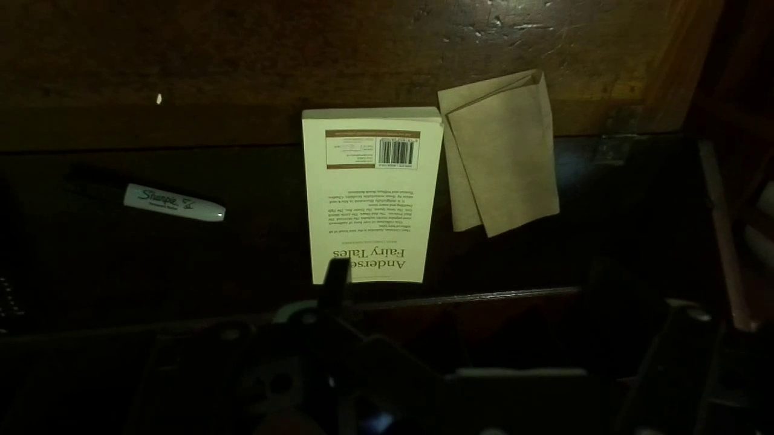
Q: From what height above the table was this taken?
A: approx. 40.9 cm
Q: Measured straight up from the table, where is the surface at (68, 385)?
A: approx. 3.4 cm
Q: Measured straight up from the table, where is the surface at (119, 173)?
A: approx. 0.0 cm
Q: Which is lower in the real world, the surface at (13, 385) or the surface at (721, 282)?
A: the surface at (13, 385)
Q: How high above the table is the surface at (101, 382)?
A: approx. 3.4 cm
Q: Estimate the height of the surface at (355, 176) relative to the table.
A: approx. 2.8 cm
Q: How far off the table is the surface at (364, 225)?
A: approx. 2.6 cm
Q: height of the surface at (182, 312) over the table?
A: approx. 0.0 cm
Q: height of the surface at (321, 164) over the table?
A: approx. 2.8 cm
